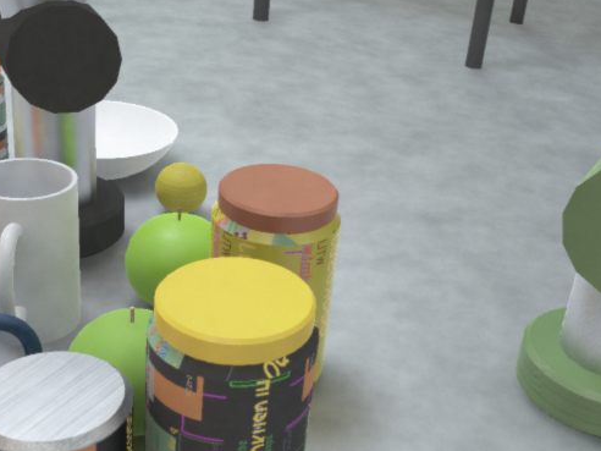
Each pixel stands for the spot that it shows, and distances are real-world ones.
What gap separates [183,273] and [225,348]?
0.202ft

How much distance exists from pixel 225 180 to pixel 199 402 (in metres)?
0.191

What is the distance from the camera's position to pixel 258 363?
40.5 centimetres

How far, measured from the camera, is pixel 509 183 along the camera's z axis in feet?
3.182

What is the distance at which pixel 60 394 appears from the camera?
16.38 inches

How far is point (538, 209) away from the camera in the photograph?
915 mm

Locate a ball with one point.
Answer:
(181, 187)

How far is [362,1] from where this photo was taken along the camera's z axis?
1.712m

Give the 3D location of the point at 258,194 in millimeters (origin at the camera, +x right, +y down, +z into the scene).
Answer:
(-26, -19, 549)

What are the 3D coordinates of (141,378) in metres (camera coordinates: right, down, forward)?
(-0.092, 0.089, 0.515)

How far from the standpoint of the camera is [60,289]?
622mm

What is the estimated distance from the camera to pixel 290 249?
0.537 meters

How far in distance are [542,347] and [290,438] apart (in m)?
0.258

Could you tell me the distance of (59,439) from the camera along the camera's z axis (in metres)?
0.389
